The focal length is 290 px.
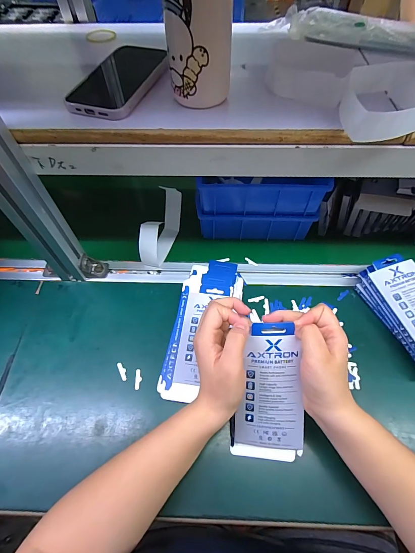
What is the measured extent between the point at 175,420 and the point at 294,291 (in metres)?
0.266

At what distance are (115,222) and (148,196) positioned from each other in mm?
113

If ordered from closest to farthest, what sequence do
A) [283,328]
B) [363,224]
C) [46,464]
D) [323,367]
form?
[323,367] < [283,328] < [46,464] < [363,224]

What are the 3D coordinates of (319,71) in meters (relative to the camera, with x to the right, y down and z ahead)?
(0.117, -0.214, 0.299)

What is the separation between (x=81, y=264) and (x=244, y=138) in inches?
12.11

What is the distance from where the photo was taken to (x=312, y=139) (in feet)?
0.971

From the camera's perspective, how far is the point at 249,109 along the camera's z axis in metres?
0.328

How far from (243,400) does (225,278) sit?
19.1 centimetres

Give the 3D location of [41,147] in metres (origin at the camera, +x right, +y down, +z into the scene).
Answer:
(-0.181, -0.141, 0.311)

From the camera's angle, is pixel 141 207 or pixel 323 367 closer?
pixel 323 367

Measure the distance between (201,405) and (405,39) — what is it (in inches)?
21.36

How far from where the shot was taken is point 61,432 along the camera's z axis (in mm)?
359

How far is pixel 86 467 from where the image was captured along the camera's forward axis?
1.115ft

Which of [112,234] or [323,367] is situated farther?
[112,234]

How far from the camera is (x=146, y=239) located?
0.459 metres

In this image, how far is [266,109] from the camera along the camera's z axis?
12.86 inches

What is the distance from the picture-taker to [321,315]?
0.322m

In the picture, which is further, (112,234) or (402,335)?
(112,234)

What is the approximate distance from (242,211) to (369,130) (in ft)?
0.687

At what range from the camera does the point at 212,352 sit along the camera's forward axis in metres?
0.294

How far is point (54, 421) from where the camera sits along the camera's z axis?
1.192ft

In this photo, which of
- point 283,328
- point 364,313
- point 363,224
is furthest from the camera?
point 363,224

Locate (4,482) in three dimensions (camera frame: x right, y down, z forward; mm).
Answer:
(-239, 242, 336)
